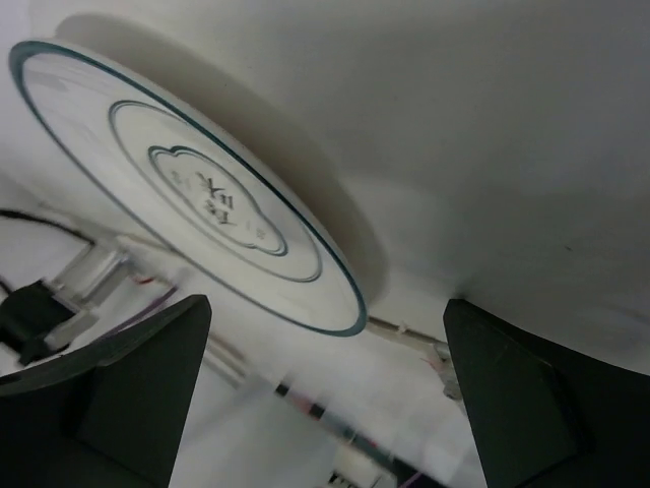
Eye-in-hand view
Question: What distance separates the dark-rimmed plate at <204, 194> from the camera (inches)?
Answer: 7.4 inches

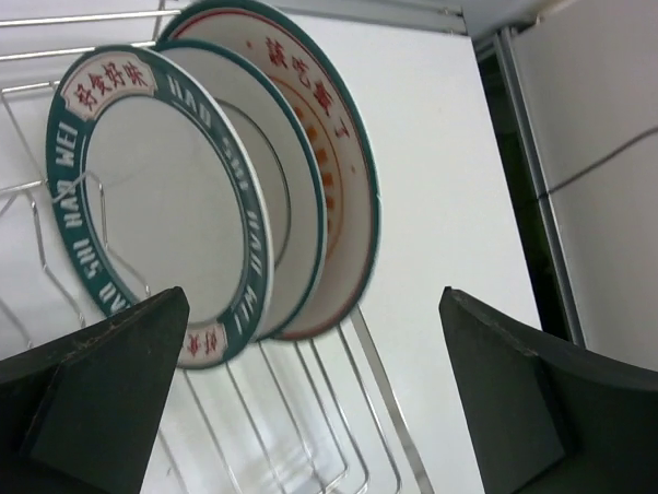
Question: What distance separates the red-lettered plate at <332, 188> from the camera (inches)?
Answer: 8.2 inches

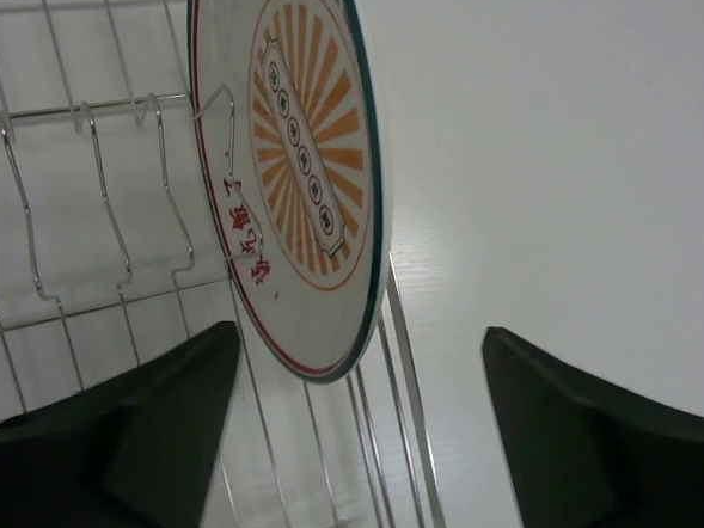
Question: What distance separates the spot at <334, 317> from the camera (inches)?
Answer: 6.4 inches

